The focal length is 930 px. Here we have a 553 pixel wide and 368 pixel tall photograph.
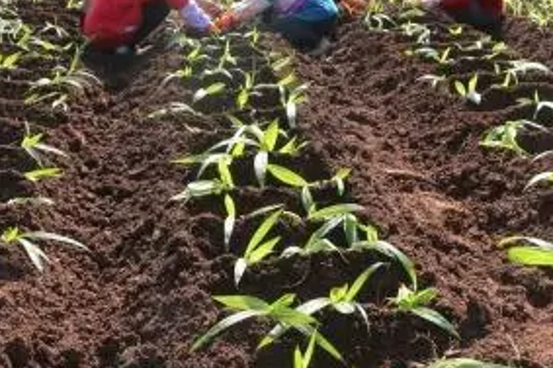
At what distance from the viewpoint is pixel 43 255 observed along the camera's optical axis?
3.78 meters

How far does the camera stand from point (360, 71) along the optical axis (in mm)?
7356

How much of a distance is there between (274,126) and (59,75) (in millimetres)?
2269

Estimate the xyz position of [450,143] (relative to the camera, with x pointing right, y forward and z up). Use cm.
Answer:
(101, 558, 24)

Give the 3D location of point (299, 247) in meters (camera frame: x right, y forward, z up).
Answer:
(0.09, 3.69, -0.25)

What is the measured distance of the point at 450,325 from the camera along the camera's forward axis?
10.4ft

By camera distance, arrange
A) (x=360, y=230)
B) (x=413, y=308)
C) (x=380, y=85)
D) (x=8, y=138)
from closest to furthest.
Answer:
(x=413, y=308) < (x=360, y=230) < (x=8, y=138) < (x=380, y=85)

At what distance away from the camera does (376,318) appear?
3257 mm

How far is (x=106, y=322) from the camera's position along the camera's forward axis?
3.65 m

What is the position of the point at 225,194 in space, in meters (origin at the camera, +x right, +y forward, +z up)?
(-0.23, 4.21, -0.05)

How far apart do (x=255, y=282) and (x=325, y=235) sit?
0.43 m

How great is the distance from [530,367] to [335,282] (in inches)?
30.3

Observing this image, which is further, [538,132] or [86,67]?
[86,67]

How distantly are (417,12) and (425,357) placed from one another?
208 inches

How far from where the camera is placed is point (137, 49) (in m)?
7.54

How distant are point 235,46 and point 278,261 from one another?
359 cm

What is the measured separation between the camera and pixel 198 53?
6302 mm

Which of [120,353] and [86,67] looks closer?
[120,353]

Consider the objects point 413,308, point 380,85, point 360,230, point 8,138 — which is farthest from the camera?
point 380,85

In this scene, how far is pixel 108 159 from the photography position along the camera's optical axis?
5.29 metres

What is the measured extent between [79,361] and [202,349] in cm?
48

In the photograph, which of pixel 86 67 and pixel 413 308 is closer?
pixel 413 308

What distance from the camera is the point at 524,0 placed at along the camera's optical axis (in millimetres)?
9317
